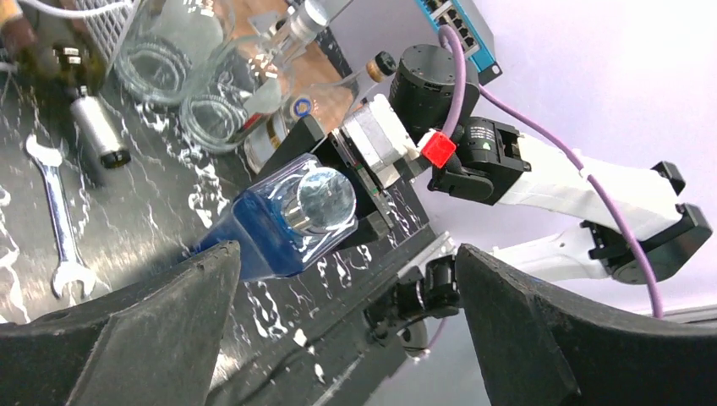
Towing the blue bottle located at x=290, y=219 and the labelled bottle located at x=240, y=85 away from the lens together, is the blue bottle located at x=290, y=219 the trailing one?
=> yes
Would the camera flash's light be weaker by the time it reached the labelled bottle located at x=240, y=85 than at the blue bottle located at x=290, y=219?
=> yes
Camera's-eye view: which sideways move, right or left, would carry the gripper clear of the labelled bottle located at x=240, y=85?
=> right
